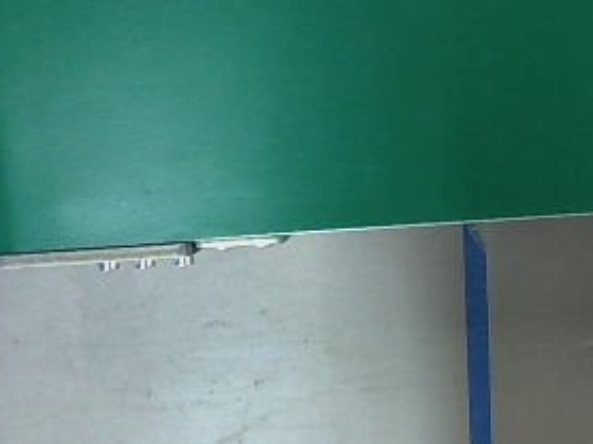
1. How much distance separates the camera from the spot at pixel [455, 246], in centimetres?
43.0 centimetres or so.
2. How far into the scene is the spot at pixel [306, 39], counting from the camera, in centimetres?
Maybe 35.9 centimetres.
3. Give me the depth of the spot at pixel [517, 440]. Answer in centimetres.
43.9 centimetres from the camera.
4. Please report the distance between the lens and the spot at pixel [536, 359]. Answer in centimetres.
Close to 43.3 centimetres.
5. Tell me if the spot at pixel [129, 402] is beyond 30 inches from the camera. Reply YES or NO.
NO
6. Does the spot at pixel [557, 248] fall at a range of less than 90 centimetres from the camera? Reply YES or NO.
YES
